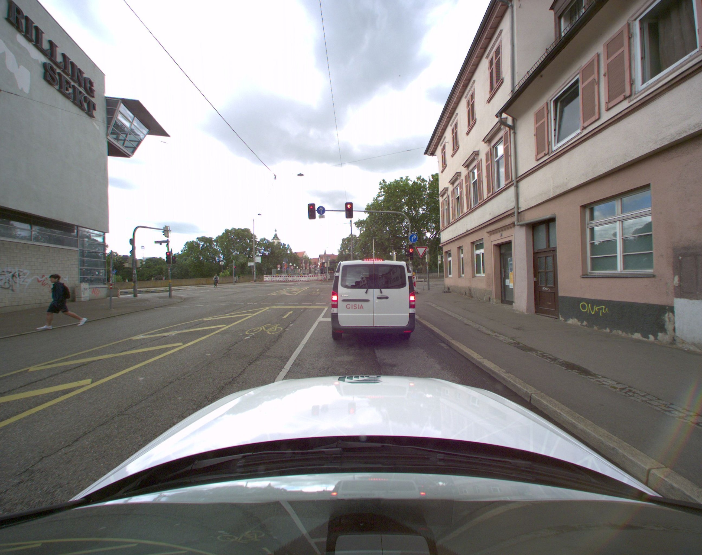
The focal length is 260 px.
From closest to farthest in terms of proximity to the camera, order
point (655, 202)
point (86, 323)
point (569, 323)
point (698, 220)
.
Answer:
1. point (698, 220)
2. point (655, 202)
3. point (569, 323)
4. point (86, 323)

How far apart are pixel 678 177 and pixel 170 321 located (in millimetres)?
13264

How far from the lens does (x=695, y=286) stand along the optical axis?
15.0 feet

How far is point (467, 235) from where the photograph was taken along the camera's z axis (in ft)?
46.8

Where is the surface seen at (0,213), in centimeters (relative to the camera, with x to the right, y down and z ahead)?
(-1690, -292, 1248)

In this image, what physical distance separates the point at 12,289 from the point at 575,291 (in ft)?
77.2

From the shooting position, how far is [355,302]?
5.55 meters

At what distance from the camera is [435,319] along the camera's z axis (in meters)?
8.19

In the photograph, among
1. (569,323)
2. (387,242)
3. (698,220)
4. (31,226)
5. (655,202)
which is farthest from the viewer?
(387,242)

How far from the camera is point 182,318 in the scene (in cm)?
973

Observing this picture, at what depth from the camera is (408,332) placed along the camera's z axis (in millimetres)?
5492

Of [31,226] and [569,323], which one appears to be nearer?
[569,323]

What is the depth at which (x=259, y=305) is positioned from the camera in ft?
41.3

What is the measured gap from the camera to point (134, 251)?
21.1m

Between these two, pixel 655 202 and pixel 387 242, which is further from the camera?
pixel 387 242

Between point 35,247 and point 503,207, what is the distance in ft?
76.9

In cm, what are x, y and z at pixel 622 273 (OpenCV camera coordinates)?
(605, -5, 597)

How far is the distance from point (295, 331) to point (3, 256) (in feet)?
53.5

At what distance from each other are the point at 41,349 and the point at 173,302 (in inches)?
432

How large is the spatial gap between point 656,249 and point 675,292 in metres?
0.88

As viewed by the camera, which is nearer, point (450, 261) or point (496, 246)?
point (496, 246)

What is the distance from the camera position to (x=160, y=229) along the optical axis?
2543 centimetres

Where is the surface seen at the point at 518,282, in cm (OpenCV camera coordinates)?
(589, 24, 951)
